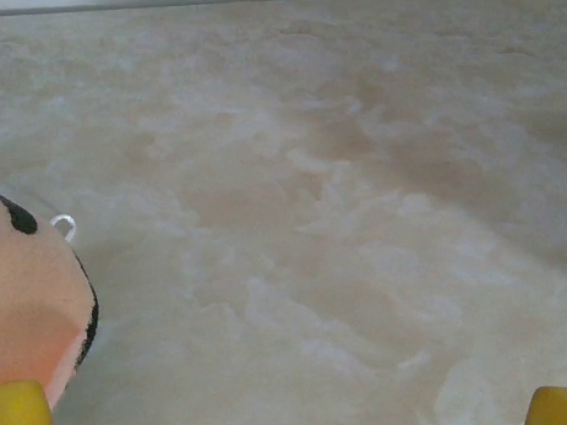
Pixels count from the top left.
the point at (x=548, y=184) distance from viewpoint (millimeters): 249
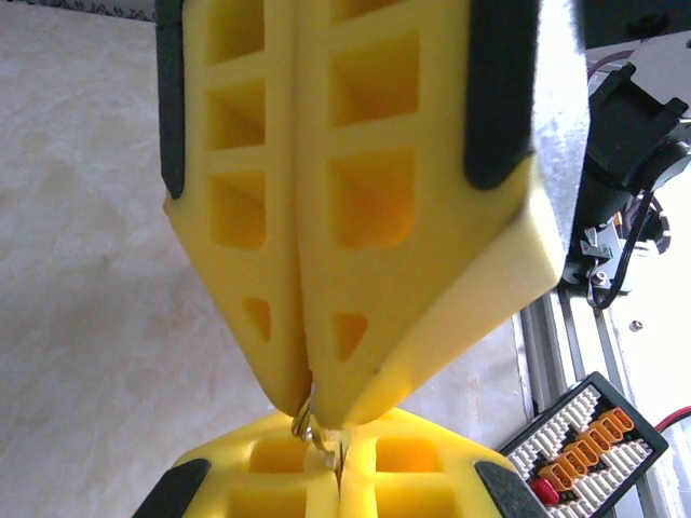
the point at (x=177, y=342) distance from viewpoint (millimeters): 330
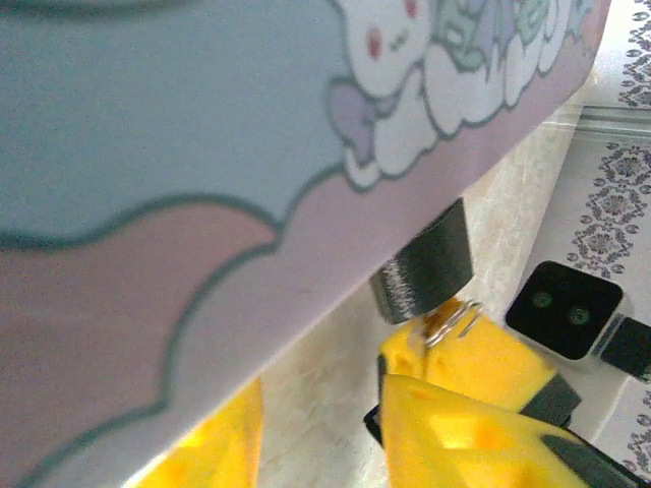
the point at (x=475, y=260) distance from viewpoint (millimeters): 344
